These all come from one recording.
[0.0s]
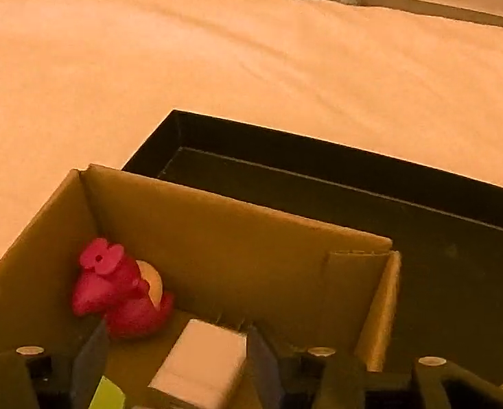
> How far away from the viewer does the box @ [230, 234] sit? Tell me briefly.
I'd say 230 mm.
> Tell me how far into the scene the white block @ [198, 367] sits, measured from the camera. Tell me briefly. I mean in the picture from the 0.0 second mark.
238 mm.
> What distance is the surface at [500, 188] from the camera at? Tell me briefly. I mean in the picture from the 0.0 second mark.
Roughly 320 mm from the viewpoint.
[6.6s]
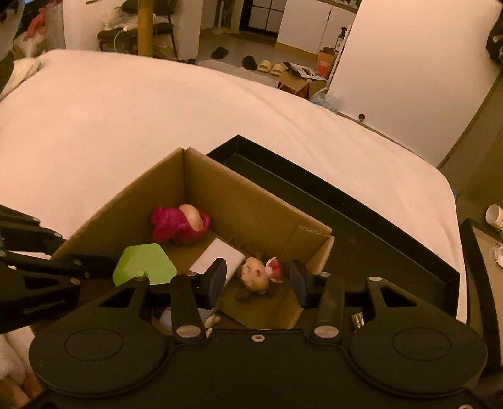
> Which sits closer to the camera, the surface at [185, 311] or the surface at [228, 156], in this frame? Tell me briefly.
The surface at [185, 311] is closer.
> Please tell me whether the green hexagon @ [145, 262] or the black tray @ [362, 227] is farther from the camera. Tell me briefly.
The farther one is the black tray.
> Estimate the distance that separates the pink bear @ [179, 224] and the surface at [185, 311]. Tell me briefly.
roughly 150 mm
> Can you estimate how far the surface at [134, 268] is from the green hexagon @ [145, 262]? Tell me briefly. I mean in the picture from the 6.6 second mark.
Roughly 11 mm in a straight line.
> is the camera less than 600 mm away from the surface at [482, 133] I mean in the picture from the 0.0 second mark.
Yep.
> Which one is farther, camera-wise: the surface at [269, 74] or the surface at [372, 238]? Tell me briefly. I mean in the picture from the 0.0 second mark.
The surface at [269, 74], by depth.
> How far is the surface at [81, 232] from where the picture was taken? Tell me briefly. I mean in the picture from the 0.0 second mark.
Looks like 244 mm.
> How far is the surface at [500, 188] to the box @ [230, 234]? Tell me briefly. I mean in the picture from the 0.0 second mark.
I'd say 202 mm.
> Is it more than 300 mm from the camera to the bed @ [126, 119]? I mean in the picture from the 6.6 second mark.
Yep.
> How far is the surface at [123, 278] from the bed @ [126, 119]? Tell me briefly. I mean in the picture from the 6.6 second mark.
Just about 336 mm.
